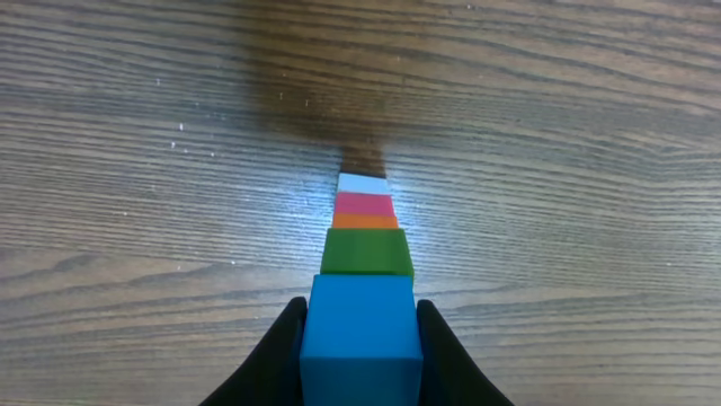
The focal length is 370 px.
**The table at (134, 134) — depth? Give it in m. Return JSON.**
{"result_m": 0.188}

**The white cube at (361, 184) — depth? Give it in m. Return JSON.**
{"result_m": 0.186}

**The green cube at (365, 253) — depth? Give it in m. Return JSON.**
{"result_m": 0.109}

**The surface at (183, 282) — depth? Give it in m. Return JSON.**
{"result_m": 0.221}

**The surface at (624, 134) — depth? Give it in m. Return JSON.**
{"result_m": 0.191}

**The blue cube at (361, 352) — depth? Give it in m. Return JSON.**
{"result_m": 0.077}

